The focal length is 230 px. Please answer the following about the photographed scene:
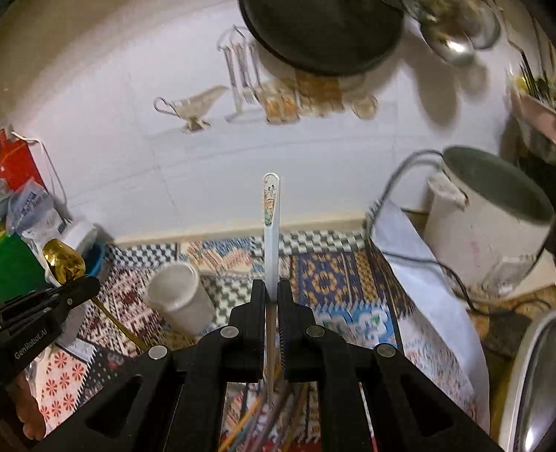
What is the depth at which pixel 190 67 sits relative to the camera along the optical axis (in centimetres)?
27.7

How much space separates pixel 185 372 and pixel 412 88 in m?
0.451

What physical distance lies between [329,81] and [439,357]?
0.426 meters

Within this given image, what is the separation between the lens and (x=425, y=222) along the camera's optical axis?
424 millimetres

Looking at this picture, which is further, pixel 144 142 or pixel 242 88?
pixel 144 142

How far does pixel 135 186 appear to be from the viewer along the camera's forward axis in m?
0.409

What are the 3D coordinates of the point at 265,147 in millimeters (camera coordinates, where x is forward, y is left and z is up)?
(371, 21, 134)

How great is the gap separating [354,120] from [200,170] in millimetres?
287

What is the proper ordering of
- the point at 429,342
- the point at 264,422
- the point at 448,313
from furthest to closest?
1. the point at 448,313
2. the point at 429,342
3. the point at 264,422

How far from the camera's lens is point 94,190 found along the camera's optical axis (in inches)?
16.08

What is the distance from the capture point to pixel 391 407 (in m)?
0.039

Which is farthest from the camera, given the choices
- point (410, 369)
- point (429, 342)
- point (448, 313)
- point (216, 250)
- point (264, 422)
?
point (216, 250)

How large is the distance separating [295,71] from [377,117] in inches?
6.09

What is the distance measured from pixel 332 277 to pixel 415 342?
0.184 m

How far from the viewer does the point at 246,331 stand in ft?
0.257

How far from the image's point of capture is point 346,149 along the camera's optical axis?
0.370m

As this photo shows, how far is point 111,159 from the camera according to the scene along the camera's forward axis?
366mm

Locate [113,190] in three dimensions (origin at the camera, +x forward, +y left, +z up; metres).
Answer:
(0.413, 0.367, 0.083)

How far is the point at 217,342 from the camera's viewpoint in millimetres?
67

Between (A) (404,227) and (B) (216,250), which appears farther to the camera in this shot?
(B) (216,250)

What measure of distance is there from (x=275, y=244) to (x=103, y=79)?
44.3cm

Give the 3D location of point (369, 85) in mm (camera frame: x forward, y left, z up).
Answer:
(297, -151, 227)

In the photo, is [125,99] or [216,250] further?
[216,250]
